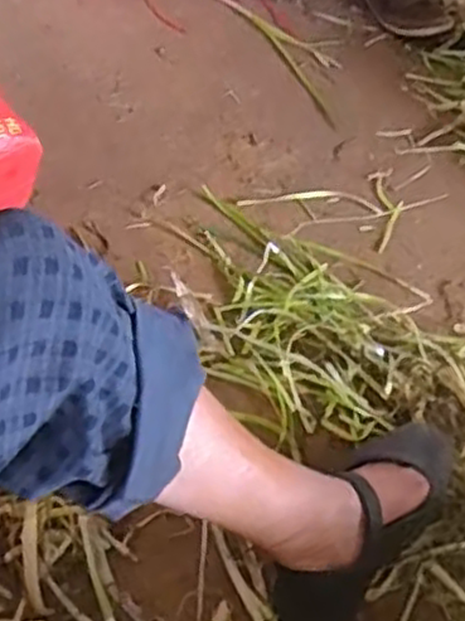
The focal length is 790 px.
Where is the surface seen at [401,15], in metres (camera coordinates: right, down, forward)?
(0.276, -0.482, 1.283)

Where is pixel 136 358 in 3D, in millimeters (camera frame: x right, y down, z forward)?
(-60, 29, 500)

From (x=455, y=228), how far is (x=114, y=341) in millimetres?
670

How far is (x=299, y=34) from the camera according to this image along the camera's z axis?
4.150ft

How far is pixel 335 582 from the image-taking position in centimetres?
70.4

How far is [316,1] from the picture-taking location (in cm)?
132.1

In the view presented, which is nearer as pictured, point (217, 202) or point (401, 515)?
point (401, 515)

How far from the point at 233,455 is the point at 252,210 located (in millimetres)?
468

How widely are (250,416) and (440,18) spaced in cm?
81.1

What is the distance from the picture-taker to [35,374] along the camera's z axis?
437mm

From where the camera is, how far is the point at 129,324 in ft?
1.64

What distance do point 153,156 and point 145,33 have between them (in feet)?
0.91

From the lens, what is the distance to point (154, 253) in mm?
918

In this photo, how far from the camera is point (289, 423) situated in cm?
79.8

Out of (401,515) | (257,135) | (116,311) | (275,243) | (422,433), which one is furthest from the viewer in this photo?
(257,135)

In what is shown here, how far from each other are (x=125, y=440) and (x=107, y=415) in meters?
0.03

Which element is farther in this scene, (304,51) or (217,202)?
(304,51)

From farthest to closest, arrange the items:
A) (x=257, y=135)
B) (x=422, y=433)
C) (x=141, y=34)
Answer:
(x=141, y=34)
(x=257, y=135)
(x=422, y=433)

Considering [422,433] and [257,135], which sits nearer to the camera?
[422,433]

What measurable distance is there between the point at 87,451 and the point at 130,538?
0.25 metres

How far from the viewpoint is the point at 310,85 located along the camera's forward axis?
118.0 centimetres

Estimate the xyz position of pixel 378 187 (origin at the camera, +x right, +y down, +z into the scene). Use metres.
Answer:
(0.192, -0.164, 1.057)

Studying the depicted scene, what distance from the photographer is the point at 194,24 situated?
4.015ft
